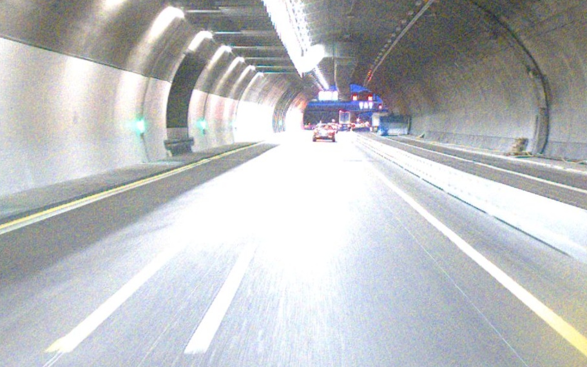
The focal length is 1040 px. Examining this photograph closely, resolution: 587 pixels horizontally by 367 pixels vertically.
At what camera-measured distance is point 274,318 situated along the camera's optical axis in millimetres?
8276

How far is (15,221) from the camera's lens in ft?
53.5

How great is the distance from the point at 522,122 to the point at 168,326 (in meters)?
46.8

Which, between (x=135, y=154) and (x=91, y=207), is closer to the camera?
(x=91, y=207)

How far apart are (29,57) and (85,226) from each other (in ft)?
26.6

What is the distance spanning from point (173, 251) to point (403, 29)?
192ft

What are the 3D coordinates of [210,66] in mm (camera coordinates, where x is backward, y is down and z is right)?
(-52396, -5617, -4191)

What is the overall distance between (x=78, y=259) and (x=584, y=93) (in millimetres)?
31720

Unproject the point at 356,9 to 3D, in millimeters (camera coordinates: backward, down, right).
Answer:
(-63250, -10172, 3829)

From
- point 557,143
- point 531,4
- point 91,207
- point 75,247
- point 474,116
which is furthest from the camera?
point 474,116

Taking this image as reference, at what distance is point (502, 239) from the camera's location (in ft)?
45.5

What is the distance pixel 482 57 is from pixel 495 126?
224 inches

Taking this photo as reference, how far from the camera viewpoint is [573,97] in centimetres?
4192

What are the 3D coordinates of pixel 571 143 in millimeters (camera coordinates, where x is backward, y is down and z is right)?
(-42103, -1558, 11373)

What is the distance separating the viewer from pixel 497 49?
52.1 m

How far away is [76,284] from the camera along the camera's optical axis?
1002cm

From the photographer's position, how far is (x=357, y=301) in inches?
356

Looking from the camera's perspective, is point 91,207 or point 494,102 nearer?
point 91,207

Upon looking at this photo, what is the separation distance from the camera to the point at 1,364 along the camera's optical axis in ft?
22.0

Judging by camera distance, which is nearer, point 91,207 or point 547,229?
point 547,229

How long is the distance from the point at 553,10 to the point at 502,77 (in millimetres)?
18170

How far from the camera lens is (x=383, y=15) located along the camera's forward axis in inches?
2555

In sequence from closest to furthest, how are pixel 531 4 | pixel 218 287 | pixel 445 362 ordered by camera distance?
1. pixel 445 362
2. pixel 218 287
3. pixel 531 4
